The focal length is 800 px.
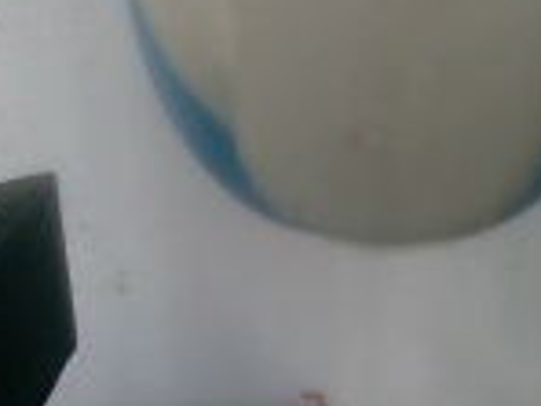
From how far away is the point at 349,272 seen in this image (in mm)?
323

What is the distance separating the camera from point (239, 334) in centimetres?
33.9

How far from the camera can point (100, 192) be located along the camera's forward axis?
32.5 centimetres

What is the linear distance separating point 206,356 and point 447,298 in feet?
0.344

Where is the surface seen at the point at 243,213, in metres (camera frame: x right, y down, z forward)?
(-0.010, 0.004, 0.320)

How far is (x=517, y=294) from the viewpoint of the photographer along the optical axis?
31.8 centimetres

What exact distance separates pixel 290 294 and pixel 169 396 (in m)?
0.073

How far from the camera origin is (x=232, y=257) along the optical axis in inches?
12.89

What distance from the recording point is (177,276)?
334 millimetres

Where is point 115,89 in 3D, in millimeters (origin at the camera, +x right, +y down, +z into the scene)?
(-59, -44, 309)

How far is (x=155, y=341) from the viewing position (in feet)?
1.135

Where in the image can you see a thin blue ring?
(213, 148)

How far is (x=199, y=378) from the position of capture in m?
0.349
